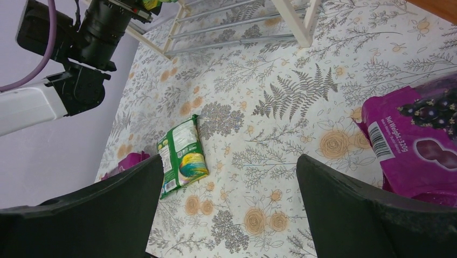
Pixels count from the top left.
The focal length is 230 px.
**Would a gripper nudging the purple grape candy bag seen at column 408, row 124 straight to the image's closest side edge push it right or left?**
right

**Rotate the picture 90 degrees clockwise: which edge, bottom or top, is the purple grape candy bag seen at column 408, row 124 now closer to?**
bottom

